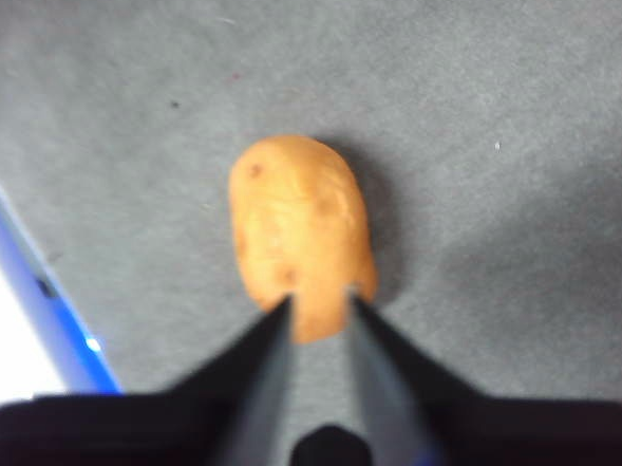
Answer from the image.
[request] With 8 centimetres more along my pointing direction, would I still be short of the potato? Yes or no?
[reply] no
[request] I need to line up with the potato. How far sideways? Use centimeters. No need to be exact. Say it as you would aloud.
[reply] one centimetre to the left
